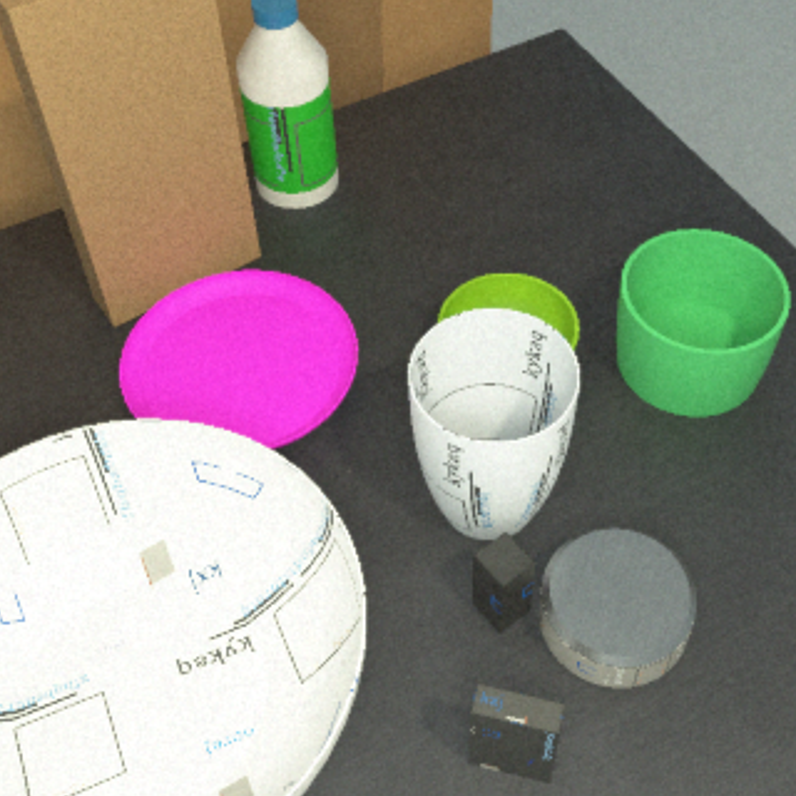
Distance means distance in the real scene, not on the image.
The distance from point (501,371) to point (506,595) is 13.3 centimetres.
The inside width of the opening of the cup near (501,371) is 8.9 centimetres.
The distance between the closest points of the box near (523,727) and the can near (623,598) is 4.4 centimetres.
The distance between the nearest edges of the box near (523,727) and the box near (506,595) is 6.0 centimetres.
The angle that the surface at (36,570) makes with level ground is 42 degrees.
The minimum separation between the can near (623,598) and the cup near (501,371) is 2.5 centimetres.
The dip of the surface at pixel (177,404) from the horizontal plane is 0 degrees.
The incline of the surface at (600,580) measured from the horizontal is 0 degrees.
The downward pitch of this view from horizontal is 53 degrees.
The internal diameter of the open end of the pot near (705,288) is 9.9 centimetres.
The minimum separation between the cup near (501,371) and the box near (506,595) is 1.4 centimetres.
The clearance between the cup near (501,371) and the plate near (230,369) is 7.6 centimetres.
